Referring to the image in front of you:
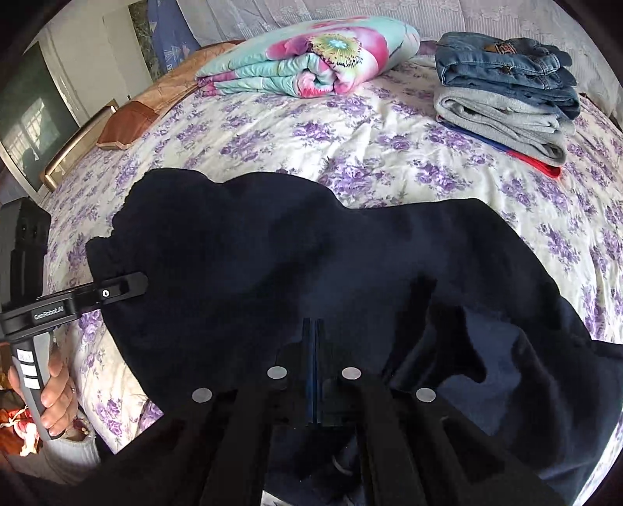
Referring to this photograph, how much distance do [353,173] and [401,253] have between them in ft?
0.346

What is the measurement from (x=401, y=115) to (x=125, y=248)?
0.363 meters

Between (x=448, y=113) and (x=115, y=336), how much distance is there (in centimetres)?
43.9

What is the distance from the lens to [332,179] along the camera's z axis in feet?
0.733

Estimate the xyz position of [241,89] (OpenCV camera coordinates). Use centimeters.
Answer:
(-15.0, -36.8, 38.7)

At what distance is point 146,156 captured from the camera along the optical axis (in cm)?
33.0

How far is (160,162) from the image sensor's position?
30.2cm

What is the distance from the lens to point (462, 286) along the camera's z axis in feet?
0.471

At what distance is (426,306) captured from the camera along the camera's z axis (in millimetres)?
141

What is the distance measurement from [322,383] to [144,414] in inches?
6.54

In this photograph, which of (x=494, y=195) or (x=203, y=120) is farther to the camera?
(x=203, y=120)

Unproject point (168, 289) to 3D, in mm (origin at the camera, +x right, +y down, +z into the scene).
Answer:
(-106, 18, 154)

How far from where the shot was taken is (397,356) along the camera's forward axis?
0.131 m

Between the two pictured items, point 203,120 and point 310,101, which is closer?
point 310,101

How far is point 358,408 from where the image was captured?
6.4 cm

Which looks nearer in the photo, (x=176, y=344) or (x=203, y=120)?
(x=176, y=344)

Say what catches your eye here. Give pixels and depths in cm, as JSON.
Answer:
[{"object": "brown pillow", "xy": [132, 121], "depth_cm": 39.7}]

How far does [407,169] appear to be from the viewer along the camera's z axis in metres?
0.219
